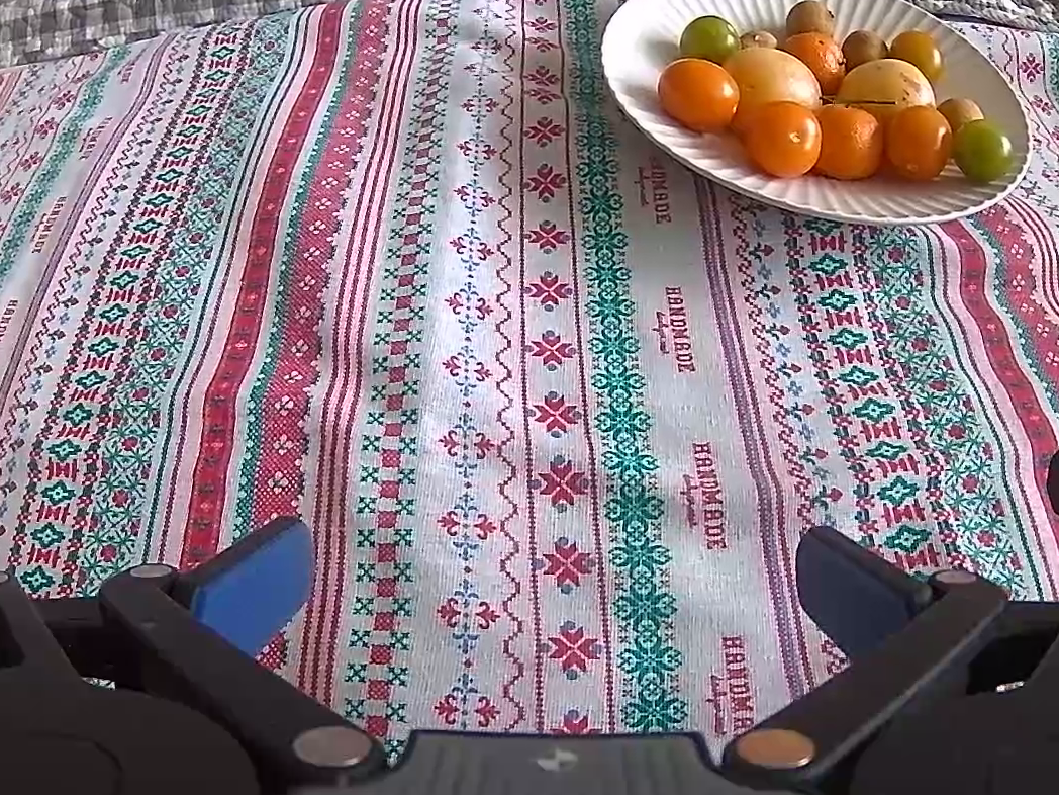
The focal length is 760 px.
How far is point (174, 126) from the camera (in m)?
0.363
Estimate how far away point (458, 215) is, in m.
0.307
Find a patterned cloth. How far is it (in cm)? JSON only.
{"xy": [367, 267], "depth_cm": 29.3}
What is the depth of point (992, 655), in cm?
7.9
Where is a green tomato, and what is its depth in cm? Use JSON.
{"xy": [984, 153], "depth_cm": 27.0}
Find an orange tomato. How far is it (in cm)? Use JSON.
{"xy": [698, 93], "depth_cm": 30.0}
